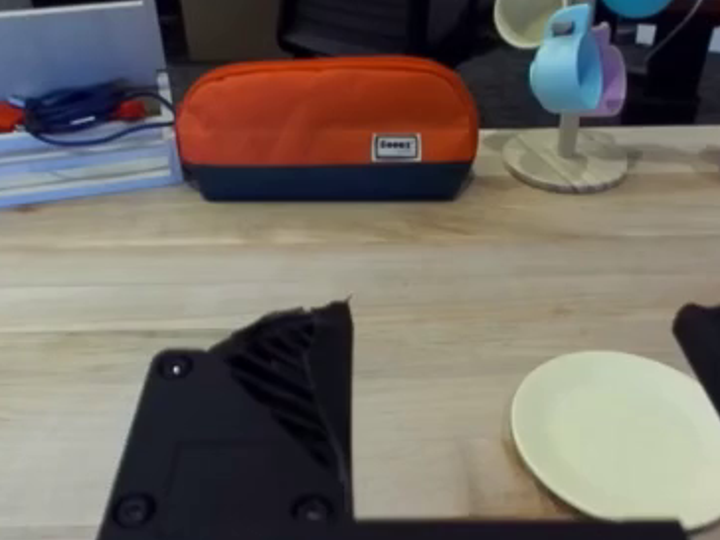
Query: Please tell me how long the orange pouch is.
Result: 231 millimetres
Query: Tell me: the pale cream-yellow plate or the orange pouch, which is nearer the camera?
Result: the pale cream-yellow plate
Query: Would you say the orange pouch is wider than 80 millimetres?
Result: yep
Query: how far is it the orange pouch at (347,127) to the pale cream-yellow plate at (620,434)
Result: 292 millimetres
